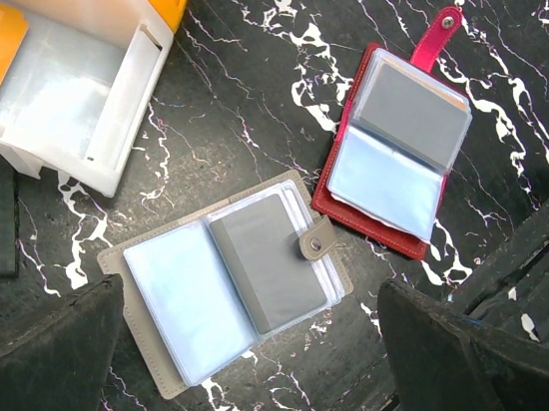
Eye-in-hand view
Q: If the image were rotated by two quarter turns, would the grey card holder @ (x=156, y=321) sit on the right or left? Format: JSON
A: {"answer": "right"}
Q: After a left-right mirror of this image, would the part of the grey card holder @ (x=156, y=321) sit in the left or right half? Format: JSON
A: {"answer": "right"}
